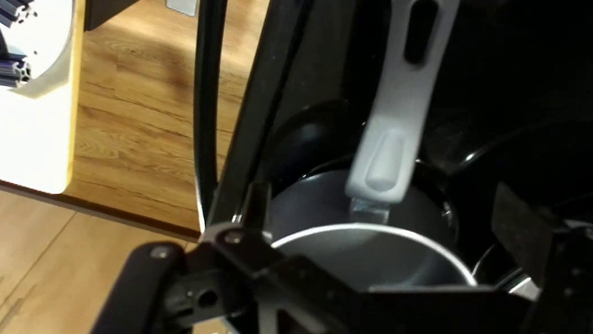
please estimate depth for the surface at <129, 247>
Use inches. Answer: about 58 in
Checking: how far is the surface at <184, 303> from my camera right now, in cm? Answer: about 11 cm
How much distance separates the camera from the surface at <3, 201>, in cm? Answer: about 147 cm
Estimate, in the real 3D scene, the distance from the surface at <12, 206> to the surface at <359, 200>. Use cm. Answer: about 157 cm
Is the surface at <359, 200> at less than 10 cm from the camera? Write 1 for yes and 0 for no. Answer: 0
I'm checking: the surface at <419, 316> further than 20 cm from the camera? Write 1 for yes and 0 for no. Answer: 0
